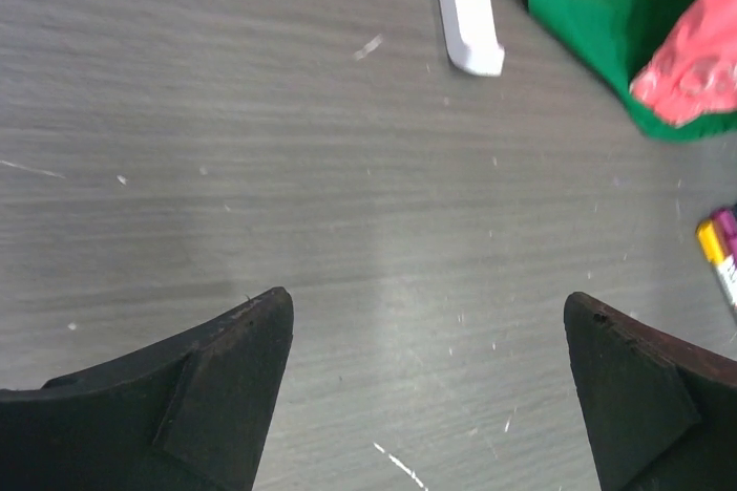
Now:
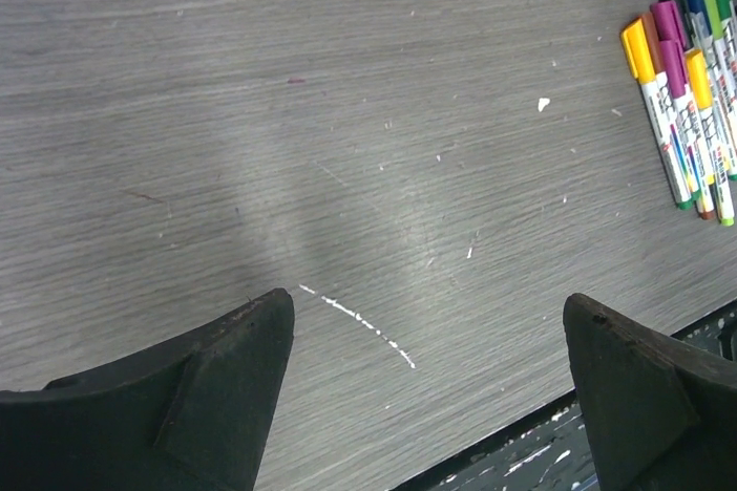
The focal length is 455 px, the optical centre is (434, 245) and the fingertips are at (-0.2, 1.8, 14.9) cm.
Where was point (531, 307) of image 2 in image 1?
[551, 479]
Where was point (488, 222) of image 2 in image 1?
[525, 402]
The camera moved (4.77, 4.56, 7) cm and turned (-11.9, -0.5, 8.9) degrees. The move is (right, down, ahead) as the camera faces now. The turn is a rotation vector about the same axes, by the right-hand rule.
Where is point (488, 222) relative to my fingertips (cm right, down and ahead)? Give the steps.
Match in image 1: (525, 402)
Lens distortion: small
Corrected for the turn = (525, 402) rotated by (11.9, 0.5, -8.9) degrees = (540, 287)
Parallax in y = 287 - 222 = 65 px
Pixels from centre = 287 - 245 = 42 px
Depth = (focal length · move down - pixels from centre · move ahead) / parallax = (455 · 4.56 - 42 · 7) / 65 = (2074.8 - 294) / 65 = 1780.8 / 65 = 27.4 cm
Right of the camera = (x - centre x) · depth / focal length = (488 - 434) · 27.4 / 455 = 3.3 cm
Down from the camera = (y - centre y) · depth / focal length = (222 - 245) · 27.4 / 455 = -1.4 cm
Offset = (right, down, depth) - fingertips = (3.3, -1.4, 27.4) - (-0.2, 1.8, 14.9) = (3.5, -3.2, 12.5) cm
Between the fingers? no
